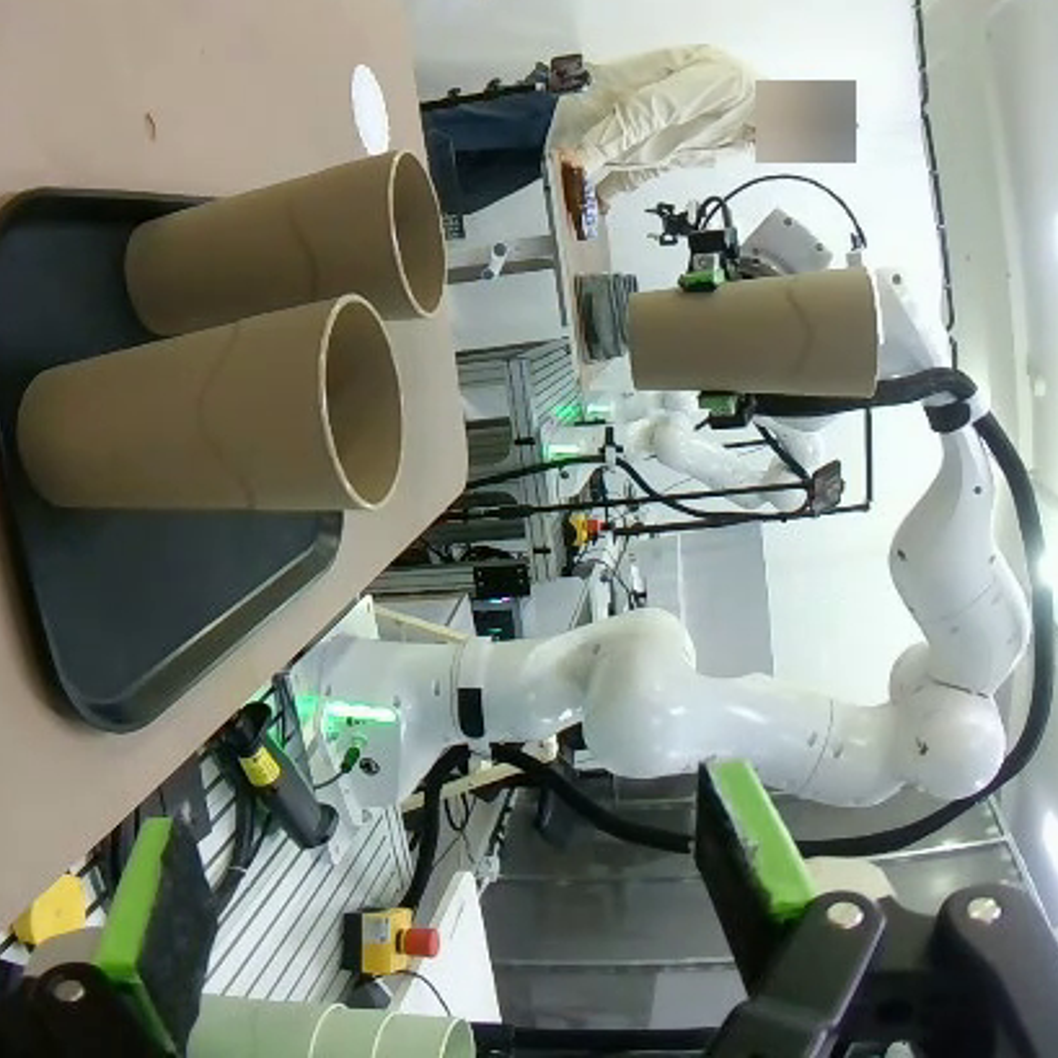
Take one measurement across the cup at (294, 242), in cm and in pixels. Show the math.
Actual span ≈ 16.9 cm
Edge pixels: (126, 255), (441, 232)
Apparent span = √((441 − 126)² + (255 − 232)²) = 316 px
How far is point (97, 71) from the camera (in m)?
0.456
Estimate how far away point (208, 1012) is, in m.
0.573
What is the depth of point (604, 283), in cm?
248.1
